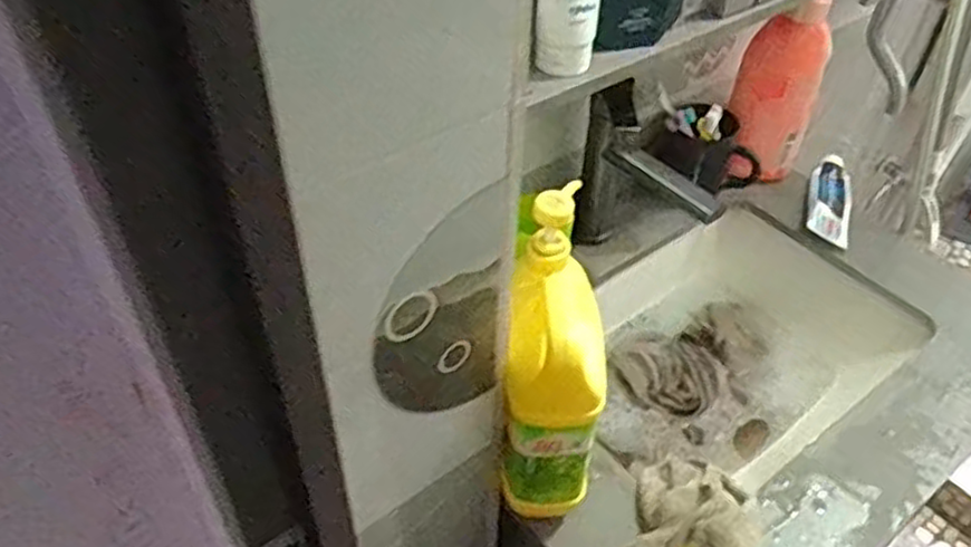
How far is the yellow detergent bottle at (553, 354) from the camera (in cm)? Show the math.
Edge pixels: (559, 229), (553, 517)
Physical span ≈ 22.7 cm
Span in the image = √((559 - 553)² + (517 - 229)²) = 288 px
Focal length ≈ 790 px
Distance from the camera = focal length × physical span / span in the image = 790 × 22.7 / 288 = 62.3 cm
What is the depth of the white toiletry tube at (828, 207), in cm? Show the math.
Edge pixels: (836, 154), (828, 243)
Physical span ≈ 11.2 cm
Span in the image = √((836 - 828)² + (243 - 154)²) = 89 px
Distance from the camera = focal length × physical span / span in the image = 790 × 11.2 / 89 = 99.4 cm
